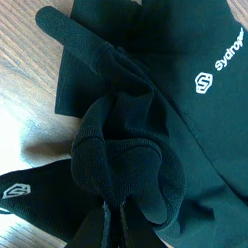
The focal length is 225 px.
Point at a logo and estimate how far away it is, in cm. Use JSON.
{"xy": [205, 82], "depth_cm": 26.7}
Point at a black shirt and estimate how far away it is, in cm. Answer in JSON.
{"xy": [238, 138], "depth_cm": 29.0}
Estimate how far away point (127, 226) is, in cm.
6.4
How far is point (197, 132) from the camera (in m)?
0.27
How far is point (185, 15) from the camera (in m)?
0.25
